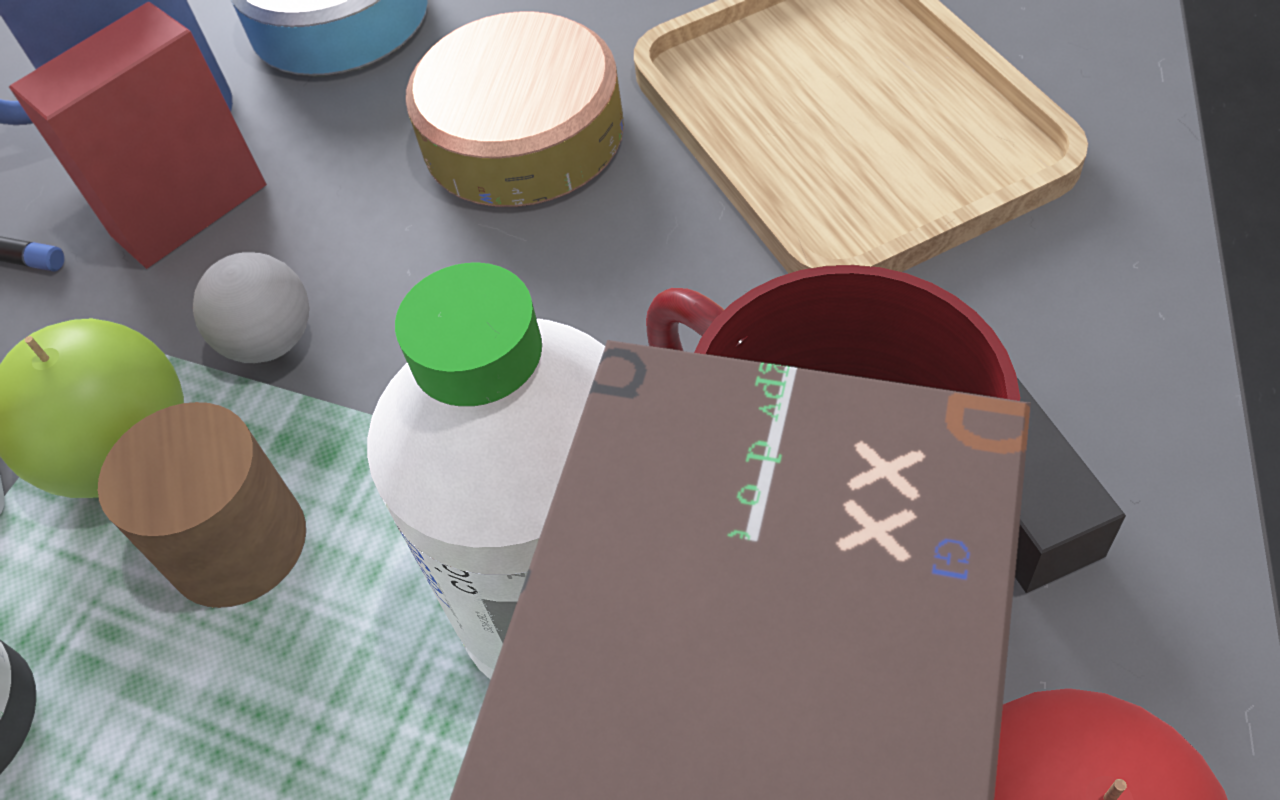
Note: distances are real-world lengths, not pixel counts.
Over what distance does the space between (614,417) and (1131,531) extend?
10.07 inches

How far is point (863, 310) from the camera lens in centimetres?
32.4

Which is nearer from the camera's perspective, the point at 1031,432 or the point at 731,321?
the point at 731,321

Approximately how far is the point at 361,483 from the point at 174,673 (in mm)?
83

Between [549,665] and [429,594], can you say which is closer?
[549,665]

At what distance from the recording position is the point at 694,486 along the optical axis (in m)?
0.157

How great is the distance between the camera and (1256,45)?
181.2cm

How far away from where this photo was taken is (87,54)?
0.425 meters

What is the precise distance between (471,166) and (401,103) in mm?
85

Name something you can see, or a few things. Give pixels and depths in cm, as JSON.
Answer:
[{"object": "tray", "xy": [857, 125], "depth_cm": 47.4}, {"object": "box", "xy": [142, 132], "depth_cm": 43.6}]

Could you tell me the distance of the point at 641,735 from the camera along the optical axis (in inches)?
5.44

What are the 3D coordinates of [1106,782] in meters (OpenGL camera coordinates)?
(0.103, -0.085, -0.260)

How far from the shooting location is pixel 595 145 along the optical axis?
18.10 inches

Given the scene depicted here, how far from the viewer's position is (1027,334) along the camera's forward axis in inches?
16.14

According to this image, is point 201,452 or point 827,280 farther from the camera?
point 201,452

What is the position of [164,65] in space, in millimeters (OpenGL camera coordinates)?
(-174, 122, -428)

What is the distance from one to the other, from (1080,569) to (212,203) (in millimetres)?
356

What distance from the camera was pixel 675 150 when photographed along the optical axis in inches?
18.90
